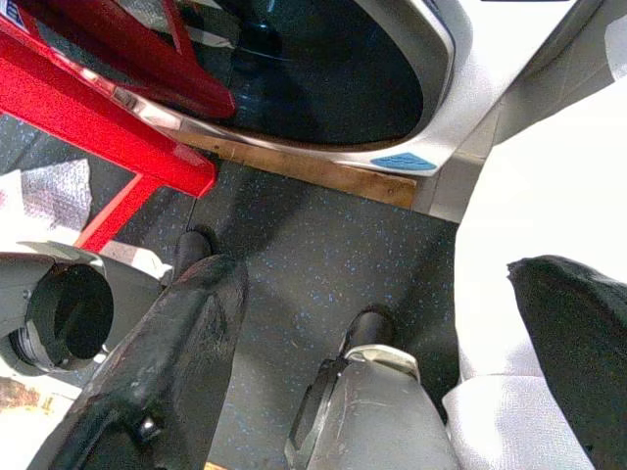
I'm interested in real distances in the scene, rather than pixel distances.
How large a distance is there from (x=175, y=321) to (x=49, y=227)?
805mm

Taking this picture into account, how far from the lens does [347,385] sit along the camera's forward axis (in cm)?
22.6

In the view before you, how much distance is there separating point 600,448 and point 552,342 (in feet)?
0.068

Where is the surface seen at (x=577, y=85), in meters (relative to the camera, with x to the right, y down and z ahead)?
(0.330, -0.181, 0.494)

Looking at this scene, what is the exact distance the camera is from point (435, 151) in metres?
0.539

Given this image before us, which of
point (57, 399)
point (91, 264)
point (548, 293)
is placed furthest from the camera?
point (57, 399)

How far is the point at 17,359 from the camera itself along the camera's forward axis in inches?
11.28

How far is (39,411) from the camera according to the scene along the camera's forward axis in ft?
2.530

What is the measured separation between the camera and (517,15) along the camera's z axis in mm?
251

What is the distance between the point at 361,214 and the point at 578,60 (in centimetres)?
35.5

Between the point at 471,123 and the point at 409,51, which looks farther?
the point at 471,123

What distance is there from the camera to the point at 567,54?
1.795ft

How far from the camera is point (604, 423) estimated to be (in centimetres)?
7.0

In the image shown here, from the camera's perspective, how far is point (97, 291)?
1.080ft

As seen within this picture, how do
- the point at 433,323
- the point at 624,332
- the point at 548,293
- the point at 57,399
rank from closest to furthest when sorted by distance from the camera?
the point at 624,332 → the point at 548,293 → the point at 433,323 → the point at 57,399

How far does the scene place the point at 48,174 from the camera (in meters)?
0.732

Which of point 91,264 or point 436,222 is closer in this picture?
point 91,264

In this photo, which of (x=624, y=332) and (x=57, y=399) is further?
(x=57, y=399)

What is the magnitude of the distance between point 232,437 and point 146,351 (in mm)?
682

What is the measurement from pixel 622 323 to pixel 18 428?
101.9 cm

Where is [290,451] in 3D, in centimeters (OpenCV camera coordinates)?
(-1.5, 14.0, 24.9)

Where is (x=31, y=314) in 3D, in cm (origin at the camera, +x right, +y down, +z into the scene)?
(-19.7, 5.9, 27.5)

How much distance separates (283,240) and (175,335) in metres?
0.596
